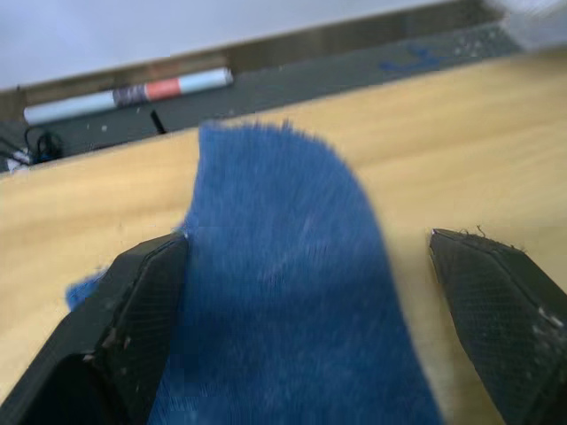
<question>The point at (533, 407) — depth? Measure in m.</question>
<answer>0.062 m</answer>
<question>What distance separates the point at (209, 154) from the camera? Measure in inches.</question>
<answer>4.7 in</answer>
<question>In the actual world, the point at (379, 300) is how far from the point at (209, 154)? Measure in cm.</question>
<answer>7.2 cm</answer>
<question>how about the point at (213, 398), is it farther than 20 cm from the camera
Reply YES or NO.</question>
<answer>NO</answer>
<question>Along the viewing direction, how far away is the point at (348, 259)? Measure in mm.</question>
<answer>97 mm</answer>
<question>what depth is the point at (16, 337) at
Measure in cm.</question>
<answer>10.0 cm</answer>
